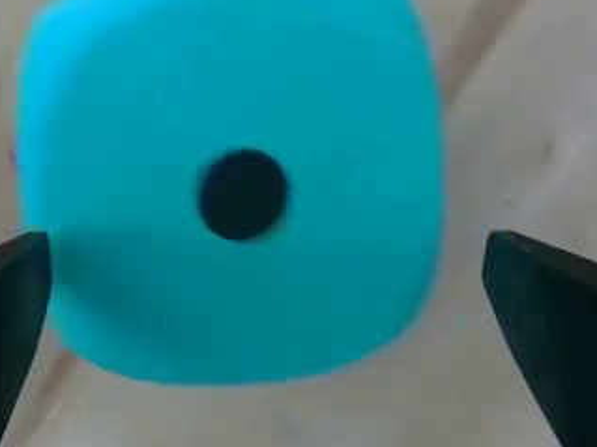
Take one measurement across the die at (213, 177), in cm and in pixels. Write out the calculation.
Physical span: about 7.9 cm
Edges: (19, 189), (443, 164)
Span in pixels = sqrt((443 - 19)^2 + (189 - 164)^2) = 425 px
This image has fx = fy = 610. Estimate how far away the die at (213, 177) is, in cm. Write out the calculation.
Distance from the camera = focal length * physical span / span in pixels = 610 * 7.9 / 425 = 11.3 cm
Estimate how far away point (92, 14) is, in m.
0.111
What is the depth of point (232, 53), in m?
0.107
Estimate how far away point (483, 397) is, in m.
0.202
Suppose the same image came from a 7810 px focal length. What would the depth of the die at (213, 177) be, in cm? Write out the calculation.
Distance from the camera = focal length * physical span / span in pixels = 7810 * 7.9 / 425 = 145.2 cm
